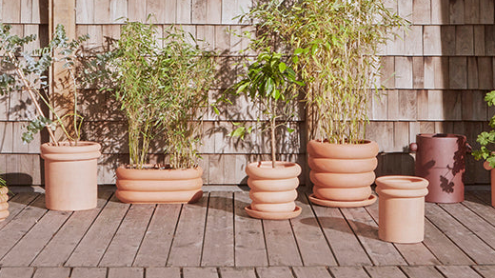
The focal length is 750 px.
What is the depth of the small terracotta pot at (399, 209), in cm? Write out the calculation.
Opposite edges: (402, 175), (402, 243)
True size ≈ 30.9 cm
Apparent size = 243 - 175 = 68 px
Depth = focal length · true size / apparent size = 750 · 30.9 / 68 = 340.8 cm
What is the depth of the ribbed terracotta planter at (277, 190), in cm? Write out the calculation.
Opposite edges: (272, 161), (272, 219)
True size ≈ 30.2 cm
Apparent size = 219 - 161 = 58 px
Depth = focal length · true size / apparent size = 750 · 30.2 / 58 = 390.5 cm
